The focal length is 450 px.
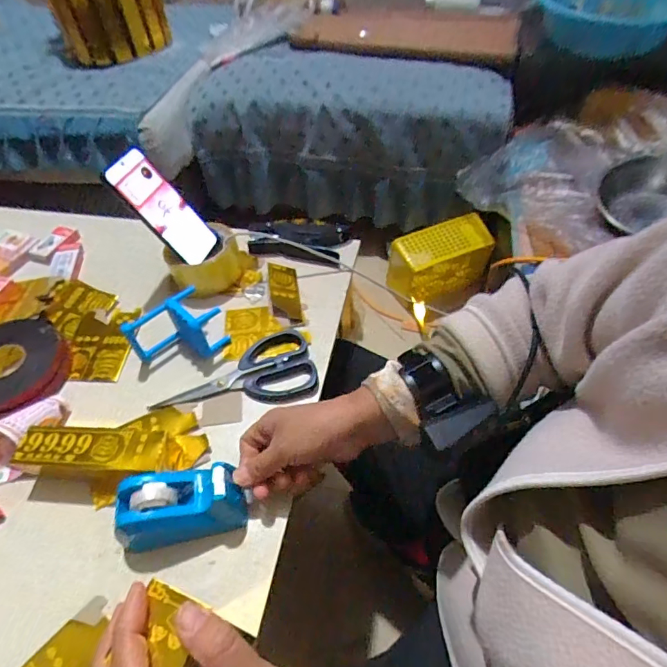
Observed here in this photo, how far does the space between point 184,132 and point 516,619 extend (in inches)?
49.70

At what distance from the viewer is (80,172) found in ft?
4.022

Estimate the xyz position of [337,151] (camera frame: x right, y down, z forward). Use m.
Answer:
(0.011, -0.489, 1.203)

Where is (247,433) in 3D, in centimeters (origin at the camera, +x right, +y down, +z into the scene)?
(-8.4, 9.8, 43.9)

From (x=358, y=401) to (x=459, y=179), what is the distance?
957 millimetres

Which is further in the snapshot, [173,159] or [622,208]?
[173,159]

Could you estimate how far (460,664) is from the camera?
38.8 centimetres

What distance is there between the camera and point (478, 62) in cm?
118.0

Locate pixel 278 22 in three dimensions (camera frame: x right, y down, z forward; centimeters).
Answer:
(-15.2, -86.0, 123.7)

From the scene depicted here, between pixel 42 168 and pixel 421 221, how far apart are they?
3.458ft

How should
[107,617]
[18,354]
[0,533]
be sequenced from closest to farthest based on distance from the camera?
[107,617] < [0,533] < [18,354]

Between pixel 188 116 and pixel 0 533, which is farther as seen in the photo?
pixel 188 116

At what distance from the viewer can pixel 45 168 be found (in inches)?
47.82

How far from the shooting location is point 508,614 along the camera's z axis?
0.887 feet

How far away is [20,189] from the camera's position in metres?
1.259

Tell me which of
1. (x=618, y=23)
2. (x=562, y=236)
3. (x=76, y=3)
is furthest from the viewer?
(x=76, y=3)

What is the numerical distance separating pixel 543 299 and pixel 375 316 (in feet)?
2.718

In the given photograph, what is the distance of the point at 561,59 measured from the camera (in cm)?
103.7

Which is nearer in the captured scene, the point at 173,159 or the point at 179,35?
the point at 173,159

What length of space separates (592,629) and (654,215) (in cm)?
101.8

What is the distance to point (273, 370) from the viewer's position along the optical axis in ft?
1.736

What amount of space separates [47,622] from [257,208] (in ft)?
3.880

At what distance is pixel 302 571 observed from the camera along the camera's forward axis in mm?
814
